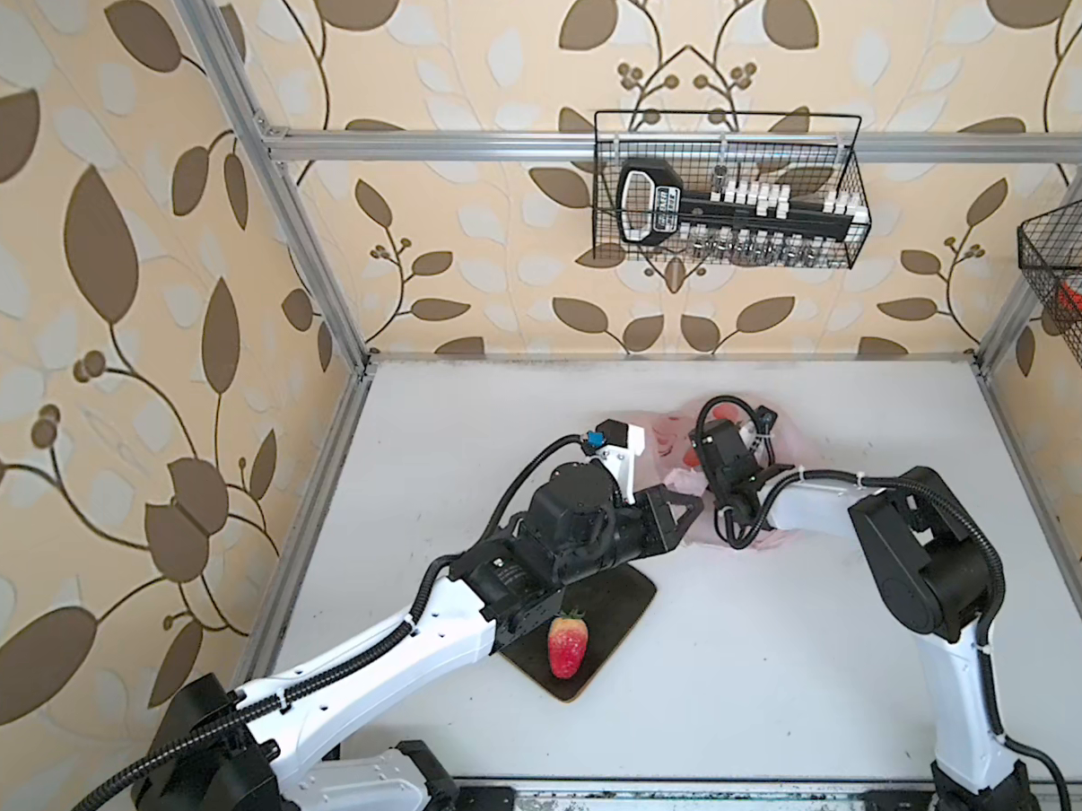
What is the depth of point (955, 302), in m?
1.177
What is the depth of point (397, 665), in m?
0.482
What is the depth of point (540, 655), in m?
0.858
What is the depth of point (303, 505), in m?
1.093
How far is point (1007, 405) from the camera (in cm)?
122.2
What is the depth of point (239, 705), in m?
0.430
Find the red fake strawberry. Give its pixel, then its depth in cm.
(569, 633), 84.9 cm
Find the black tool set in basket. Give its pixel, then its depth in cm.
(654, 206), 86.0 cm
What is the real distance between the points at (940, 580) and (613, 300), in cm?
75.8
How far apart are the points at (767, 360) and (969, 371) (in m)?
0.370
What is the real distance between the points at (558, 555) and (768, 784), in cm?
44.5
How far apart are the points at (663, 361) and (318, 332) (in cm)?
61.8
